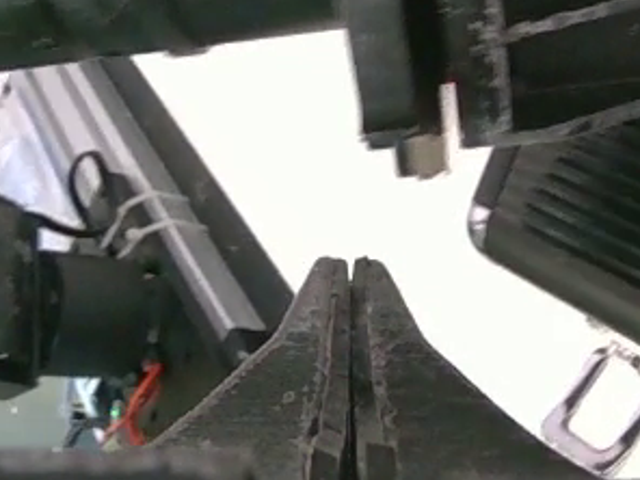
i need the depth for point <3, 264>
16.6 in
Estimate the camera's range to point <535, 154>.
9.8 in
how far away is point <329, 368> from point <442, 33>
3.5 in
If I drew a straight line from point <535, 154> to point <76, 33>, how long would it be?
5.1 in
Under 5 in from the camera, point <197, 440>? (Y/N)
Y
